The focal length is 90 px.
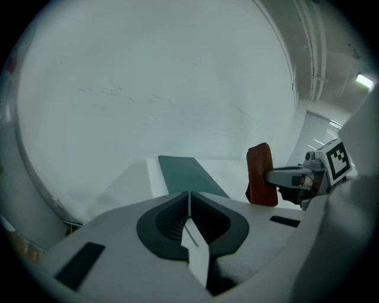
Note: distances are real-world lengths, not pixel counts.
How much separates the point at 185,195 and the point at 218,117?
40.0 centimetres

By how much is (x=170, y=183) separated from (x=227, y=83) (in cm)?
47.5

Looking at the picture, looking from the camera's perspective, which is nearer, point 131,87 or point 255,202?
point 255,202

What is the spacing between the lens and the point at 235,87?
1.224ft

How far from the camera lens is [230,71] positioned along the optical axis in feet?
1.05

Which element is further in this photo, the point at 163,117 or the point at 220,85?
the point at 220,85

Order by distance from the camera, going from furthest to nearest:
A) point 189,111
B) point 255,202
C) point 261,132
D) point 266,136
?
point 266,136 > point 261,132 > point 189,111 > point 255,202

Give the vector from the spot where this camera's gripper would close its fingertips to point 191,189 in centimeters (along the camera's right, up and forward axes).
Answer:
(-0.5, -5.1, 11.7)

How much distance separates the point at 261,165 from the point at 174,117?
0.30 metres

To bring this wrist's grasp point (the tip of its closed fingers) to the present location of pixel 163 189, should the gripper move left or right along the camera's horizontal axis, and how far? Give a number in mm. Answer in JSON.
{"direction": "left", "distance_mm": 73}

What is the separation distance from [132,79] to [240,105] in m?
0.52

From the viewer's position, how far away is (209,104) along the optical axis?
0.35 m

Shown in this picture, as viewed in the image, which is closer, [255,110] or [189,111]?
[189,111]

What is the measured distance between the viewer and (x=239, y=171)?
0.47m

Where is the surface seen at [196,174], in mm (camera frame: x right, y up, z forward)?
(17, -81, 291)

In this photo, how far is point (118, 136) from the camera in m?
0.25

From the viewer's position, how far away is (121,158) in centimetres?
28.7

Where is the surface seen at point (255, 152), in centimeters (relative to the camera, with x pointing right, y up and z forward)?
(13.1, -0.3, 15.8)

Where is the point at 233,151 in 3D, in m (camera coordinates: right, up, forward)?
(0.300, -0.008, 0.589)

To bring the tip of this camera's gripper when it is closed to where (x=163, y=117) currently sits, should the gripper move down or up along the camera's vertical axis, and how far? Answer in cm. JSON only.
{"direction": "up", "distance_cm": 17.3}

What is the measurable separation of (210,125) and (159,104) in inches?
9.62

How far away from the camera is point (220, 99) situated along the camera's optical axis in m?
0.37

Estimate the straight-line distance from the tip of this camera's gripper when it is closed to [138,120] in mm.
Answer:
283

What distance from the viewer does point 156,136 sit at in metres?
0.32

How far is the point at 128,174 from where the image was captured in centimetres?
32.3

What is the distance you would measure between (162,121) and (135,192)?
1.178 feet

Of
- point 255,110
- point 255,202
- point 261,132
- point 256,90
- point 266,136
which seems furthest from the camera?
point 266,136
